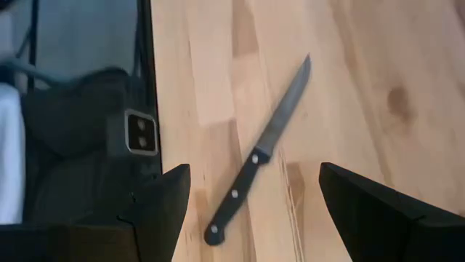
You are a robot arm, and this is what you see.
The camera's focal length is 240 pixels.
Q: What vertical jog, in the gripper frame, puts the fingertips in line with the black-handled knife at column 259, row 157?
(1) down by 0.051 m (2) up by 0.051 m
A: 1
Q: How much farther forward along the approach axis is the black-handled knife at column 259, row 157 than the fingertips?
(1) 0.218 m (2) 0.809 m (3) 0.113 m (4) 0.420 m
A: 3
